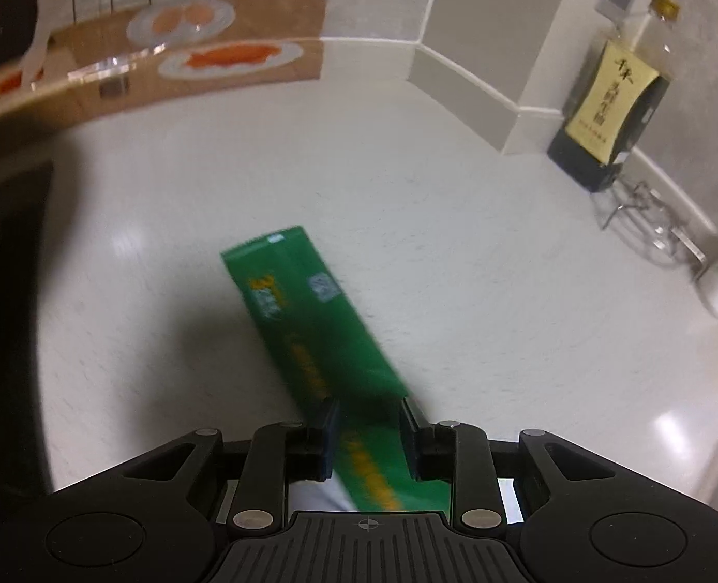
Q: Where along the depth axis is the long green packet @ 314,324, counting from the camera? Use millimeters. Format: JSON
A: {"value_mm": 212}
Q: Of the two, the spot at 241,53 and the spot at 144,248, which is closest to the camera? Format: JSON
A: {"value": "spot at 144,248"}
Q: Answer this for the image: the spot at 488,352 closer to the camera than the white counter @ 469,231? Format: JSON
A: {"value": true}
Q: How far into the scene is the spot at 403,255, counting from the camera? Use millimeters. Format: JSON
A: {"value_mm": 260}
Q: Please tell me the depth of the spot at 417,331 as seen from the camera. Use millimeters. Format: JSON
A: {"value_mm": 223}
Q: Find out if the spot at 635,368 is farther than 500mm from the camera
Format: JSON
A: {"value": false}
